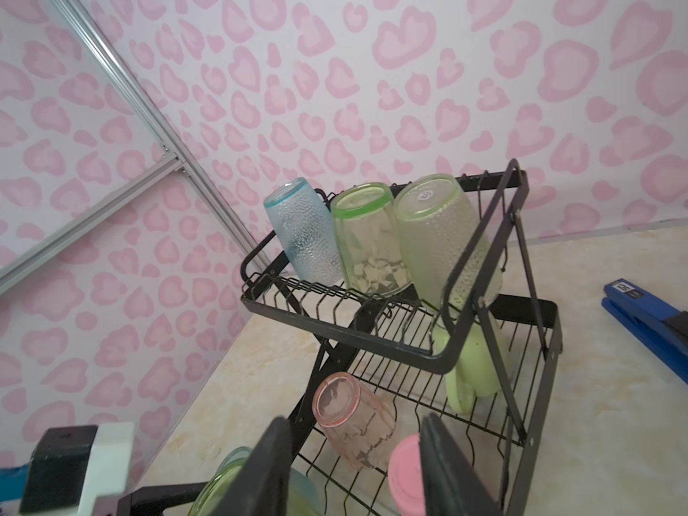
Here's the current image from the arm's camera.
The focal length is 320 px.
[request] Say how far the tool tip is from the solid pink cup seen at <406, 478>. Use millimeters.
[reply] 218
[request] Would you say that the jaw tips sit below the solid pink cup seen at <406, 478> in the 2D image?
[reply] no
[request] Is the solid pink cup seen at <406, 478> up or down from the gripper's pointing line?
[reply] down
